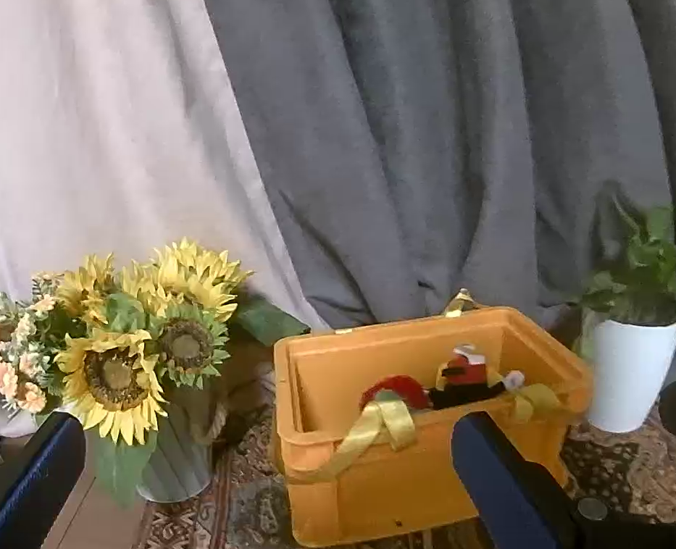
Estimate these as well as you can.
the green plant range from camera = 43.1 cm
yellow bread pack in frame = N
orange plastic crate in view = Y
